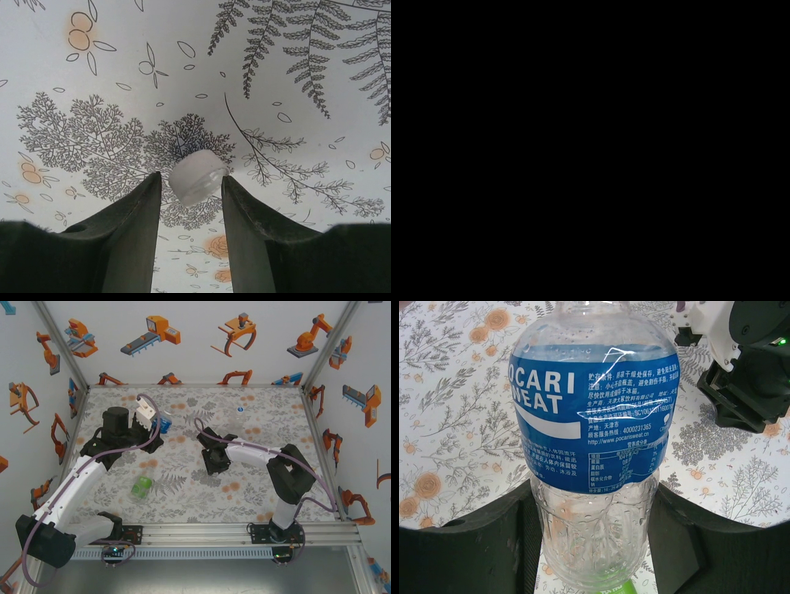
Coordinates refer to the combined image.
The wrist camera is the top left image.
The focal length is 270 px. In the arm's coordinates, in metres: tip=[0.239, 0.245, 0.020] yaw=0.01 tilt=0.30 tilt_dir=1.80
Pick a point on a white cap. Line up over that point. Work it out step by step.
White cap: at (198, 178)
Where the gripper would land: (191, 179)
Gap right in the image ≈ 0.004 m
Gap up in the image ≈ 0.012 m
Image right, in the arm's axes = (cos(yaw), sin(yaw)) = (cos(0.01), sin(0.01)) = (1.000, 0.010)
Image up, in the arm's axes = (-sin(yaw), cos(yaw)) = (-0.010, 1.000)
Move = gap right * image right + gap up * image up = 0.004 * (1.000, 0.010) + 0.012 * (-0.010, 1.000) = (0.004, 0.012) m
Goal = tip + move = (0.239, 0.245) + (0.004, 0.012) = (0.243, 0.257) m
Length of the move = sqrt(0.004^2 + 0.012^2) = 0.013 m
Lined up before the move (within 0.02 m)? 0.013 < 0.02, so yes
